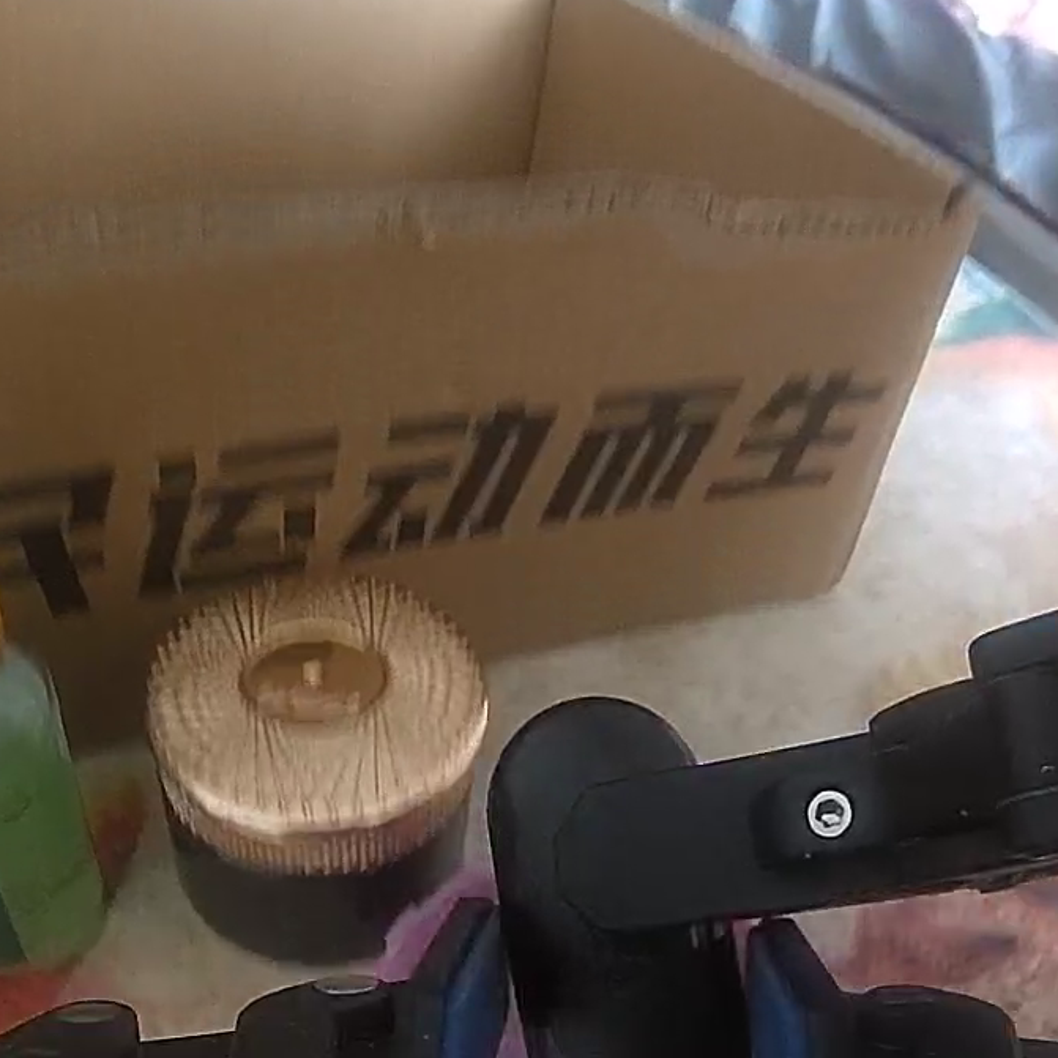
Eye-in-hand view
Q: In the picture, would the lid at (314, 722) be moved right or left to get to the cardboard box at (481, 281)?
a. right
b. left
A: a.
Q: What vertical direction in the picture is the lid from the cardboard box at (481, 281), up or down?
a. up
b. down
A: b.
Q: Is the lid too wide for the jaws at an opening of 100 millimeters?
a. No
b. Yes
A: a.
